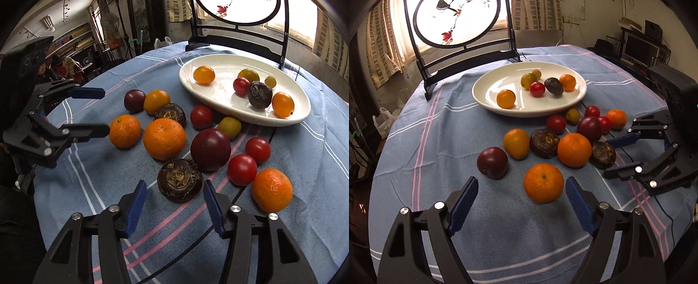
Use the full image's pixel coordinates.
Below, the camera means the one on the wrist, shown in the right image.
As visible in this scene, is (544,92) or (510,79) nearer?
(544,92)

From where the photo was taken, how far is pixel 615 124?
0.19 m

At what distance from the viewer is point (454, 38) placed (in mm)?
300

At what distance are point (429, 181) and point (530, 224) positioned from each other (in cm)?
16.0

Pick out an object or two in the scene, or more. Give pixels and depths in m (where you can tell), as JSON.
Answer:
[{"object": "bigger mandarin", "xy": [574, 149], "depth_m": 0.148}, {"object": "black stand", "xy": [467, 59], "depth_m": 0.379}, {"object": "dark red plum", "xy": [492, 162], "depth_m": 0.150}, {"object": "orange mandarin", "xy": [543, 183], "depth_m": 0.128}, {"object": "brown water chestnut", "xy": [544, 143]}, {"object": "white plate", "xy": [488, 87], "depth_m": 0.303}]

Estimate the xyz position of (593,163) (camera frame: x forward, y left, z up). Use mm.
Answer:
(162, -98, -26)

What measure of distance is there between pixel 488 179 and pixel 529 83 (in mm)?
213

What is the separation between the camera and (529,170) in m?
0.14

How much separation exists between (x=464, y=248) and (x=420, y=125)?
283 millimetres

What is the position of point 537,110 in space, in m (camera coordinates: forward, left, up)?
(0.194, -0.024, 0.049)

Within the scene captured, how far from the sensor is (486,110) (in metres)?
0.26

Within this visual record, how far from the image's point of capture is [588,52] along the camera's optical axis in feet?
1.72

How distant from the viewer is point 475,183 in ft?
0.36

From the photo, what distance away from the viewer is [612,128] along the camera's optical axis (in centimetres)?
20.4

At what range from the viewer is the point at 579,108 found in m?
0.25

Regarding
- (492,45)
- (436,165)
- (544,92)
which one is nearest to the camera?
(436,165)

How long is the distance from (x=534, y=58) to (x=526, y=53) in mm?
103
